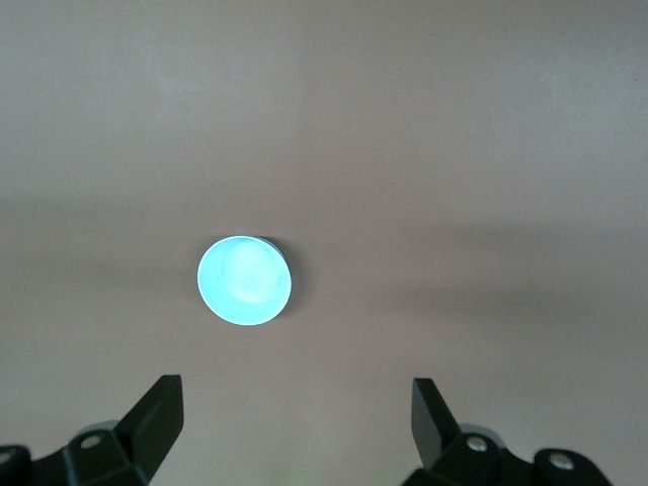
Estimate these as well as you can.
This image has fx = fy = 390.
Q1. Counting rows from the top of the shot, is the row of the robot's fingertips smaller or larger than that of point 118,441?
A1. smaller

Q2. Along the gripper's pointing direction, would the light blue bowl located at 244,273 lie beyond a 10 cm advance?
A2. yep

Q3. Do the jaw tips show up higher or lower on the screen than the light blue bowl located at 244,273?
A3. lower

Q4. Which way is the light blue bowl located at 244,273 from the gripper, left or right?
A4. left

